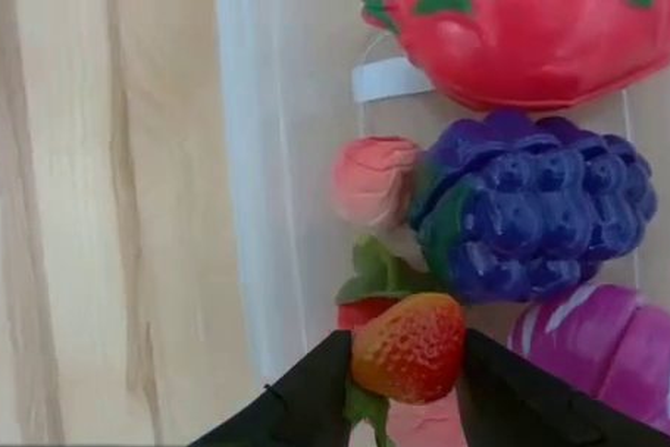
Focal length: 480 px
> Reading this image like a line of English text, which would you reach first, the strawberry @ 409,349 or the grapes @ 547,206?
The strawberry.
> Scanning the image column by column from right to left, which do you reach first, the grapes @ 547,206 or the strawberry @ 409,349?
The grapes.
